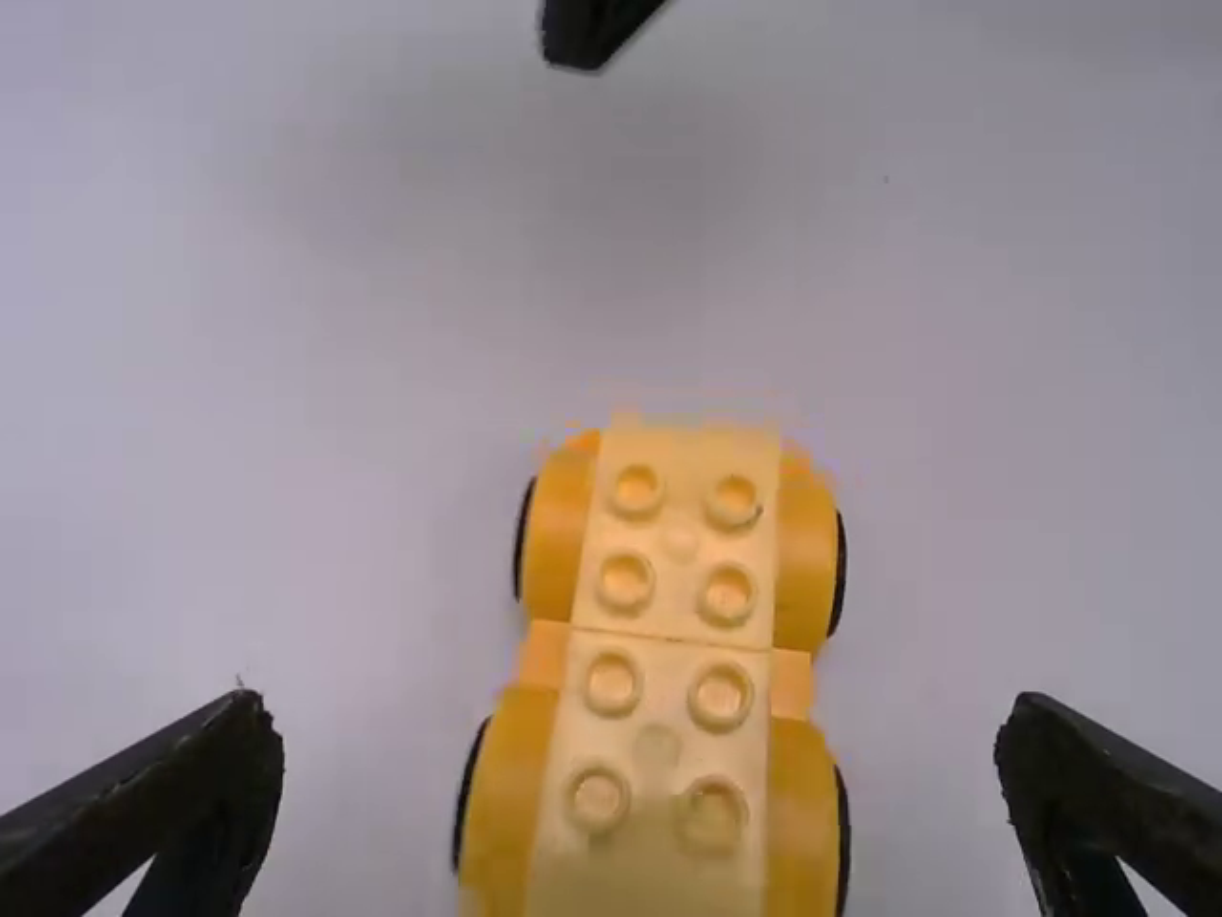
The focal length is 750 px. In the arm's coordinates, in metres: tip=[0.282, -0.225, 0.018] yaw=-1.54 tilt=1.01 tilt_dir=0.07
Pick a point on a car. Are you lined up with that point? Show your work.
Car: pixel (678, 671)
Spot straight below the gripper: (638, 762)
Error right in the picture ≈ 0.006 m
Error up in the picture ≈ 0.014 m
Picture right, in the arm's axes = (cos(yaw), sin(yaw)) = (cos(-1.54), sin(-1.54)) = (0.031, -1.000)
Picture up, in the arm's axes = (-sin(yaw), cos(yaw)) = (1.000, 0.031)
Move = error right × picture right + error up × picture up = 0.006 × (0.031, -1.000) + 0.014 × (1.000, 0.031) = (0.014, -0.006) m
New position = tip + move = (0.282, -0.225) + (0.014, -0.006) = (0.296, -0.231) m
Distance to move = √(0.014² + (-0.006)²) = 0.015 m
Lined up (within 0.02 m)? 0.015 < 0.02, so yes
